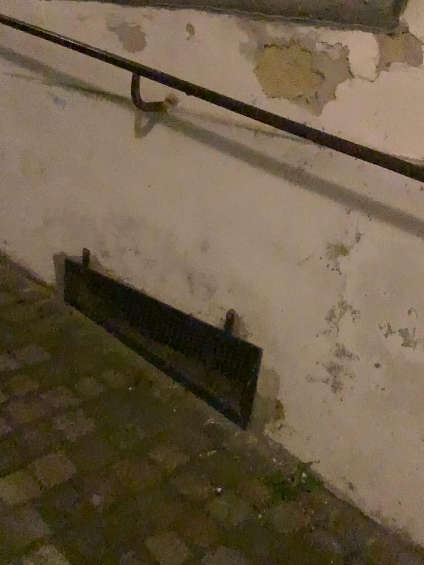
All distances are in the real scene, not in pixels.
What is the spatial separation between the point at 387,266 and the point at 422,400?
0.29 meters

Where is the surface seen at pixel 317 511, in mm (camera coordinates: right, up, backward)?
(246, -533, -1546)

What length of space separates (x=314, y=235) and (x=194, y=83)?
48 centimetres

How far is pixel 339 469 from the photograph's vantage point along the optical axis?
1.61 m

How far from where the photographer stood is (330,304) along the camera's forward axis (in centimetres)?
151

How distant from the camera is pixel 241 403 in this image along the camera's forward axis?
1.89 m

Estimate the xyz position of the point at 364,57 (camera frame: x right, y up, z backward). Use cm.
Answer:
(30, 45, -135)

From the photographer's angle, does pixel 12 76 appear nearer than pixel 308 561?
No

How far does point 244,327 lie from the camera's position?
1.70m

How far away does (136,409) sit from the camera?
5.79 feet

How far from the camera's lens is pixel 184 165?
5.60 feet

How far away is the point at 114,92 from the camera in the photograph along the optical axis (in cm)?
183

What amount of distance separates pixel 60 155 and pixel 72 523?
1.10 meters

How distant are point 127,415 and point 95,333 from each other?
0.40m

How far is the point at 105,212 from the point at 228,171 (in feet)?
1.61

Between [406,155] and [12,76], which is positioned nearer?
[406,155]

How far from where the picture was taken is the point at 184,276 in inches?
70.8

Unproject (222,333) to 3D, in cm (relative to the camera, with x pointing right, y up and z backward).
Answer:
(3, -14, -178)

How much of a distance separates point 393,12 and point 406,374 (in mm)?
721

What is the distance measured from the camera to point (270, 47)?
1488mm
